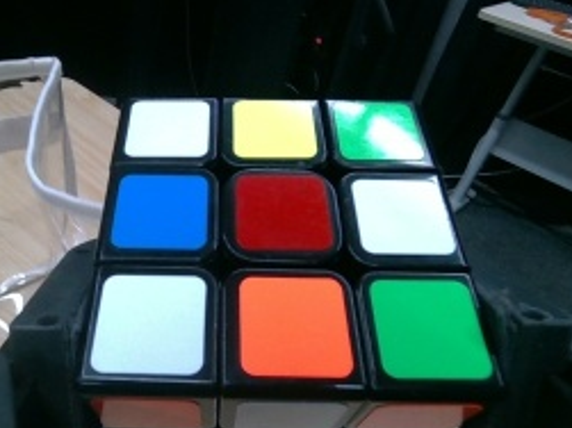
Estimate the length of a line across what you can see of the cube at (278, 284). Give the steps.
Physical span: about 5.5 cm
Endpoints: (96, 284), (472, 284)
Apparent span = 472 - 96 = 376 px
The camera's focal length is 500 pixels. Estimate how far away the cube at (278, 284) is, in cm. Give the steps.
Depth = focal length * physical span / apparent span = 500 * 5.5 / 376 = 7.3 cm
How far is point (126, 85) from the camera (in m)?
1.718
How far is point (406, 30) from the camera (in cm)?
200.5
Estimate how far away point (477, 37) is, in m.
1.793
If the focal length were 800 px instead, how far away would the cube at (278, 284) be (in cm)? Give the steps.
Depth = focal length * physical span / apparent span = 800 * 5.5 / 376 = 11.7 cm
